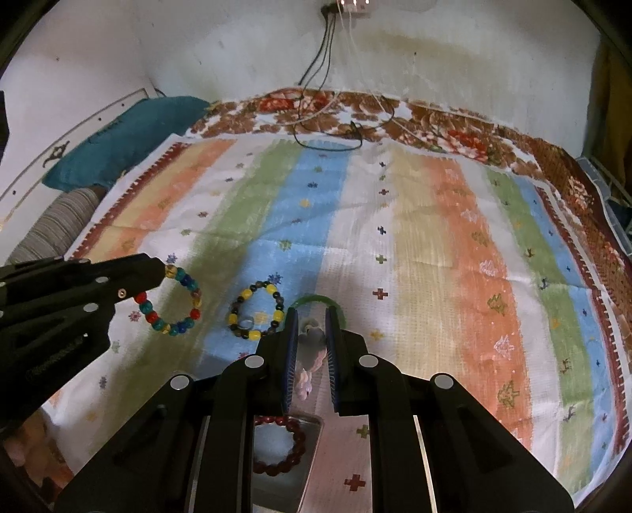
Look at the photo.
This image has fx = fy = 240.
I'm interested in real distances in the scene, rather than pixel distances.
For the log: distance between point (307, 154) and point (226, 269)? Roughly is fine. Answer: 366 mm
Report the depth value at point (471, 250). Roughly is fine. Answer: 350 mm
Is it point (226, 269) or point (275, 371) that's farther from the camera? Answer: point (226, 269)
